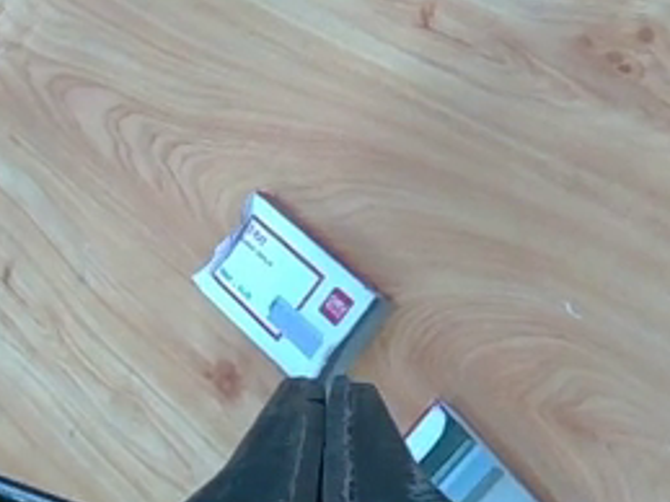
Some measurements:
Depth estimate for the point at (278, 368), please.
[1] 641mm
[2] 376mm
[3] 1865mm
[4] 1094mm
2
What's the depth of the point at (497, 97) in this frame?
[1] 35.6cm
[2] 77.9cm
1
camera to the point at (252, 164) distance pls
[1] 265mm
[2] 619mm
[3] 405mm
3
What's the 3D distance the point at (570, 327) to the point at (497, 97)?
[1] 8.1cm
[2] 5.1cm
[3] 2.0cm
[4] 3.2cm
1
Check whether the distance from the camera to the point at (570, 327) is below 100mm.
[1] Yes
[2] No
2
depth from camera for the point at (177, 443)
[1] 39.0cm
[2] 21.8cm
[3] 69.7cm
1
